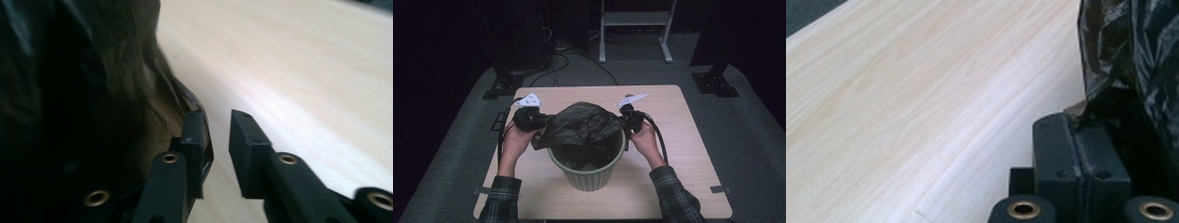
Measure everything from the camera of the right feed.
Input: How far is the spot at pixel (1056, 6) away from the spot at pixel (854, 35)? Measure in millimetres.
Output: 213
Input: Estimate the real-world distance between the spot at pixel (915, 220) and the spot at pixel (937, 153). Measure in millimetres.
Output: 57
Input: what is distance of the spot at pixel (854, 35) to the camera
Measure in millimetres.
Output: 418
Input: How far does the camera sit from the spot at pixel (787, 28)? Measure in millimetres.
Output: 1531
Input: The spot at pixel (920, 15) farther than the spot at pixel (937, 153) by? Measure in millimetres.
Output: 112
